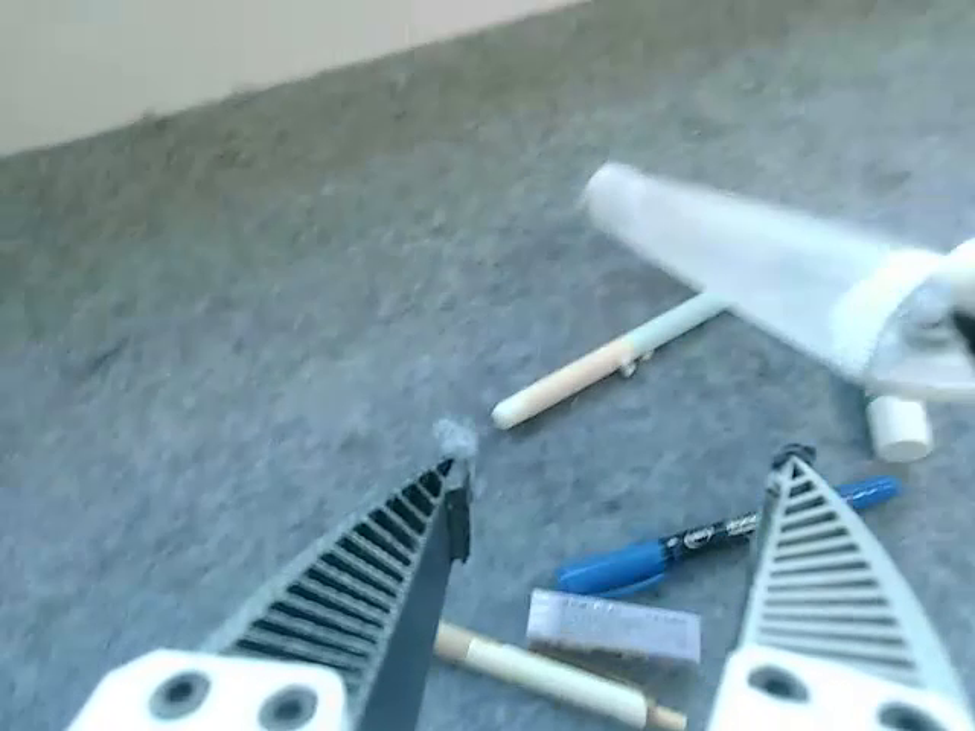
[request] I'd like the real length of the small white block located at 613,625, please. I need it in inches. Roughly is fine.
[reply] approx. 2 in
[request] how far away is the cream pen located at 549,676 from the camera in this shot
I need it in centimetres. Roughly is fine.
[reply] approx. 24 cm
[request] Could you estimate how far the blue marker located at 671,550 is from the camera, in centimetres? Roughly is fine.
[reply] approx. 26 cm
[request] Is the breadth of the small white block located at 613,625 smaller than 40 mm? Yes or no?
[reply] yes
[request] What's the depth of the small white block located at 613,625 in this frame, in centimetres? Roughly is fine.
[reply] approx. 24 cm
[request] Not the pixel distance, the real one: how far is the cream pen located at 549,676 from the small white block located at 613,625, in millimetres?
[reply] approx. 28 mm
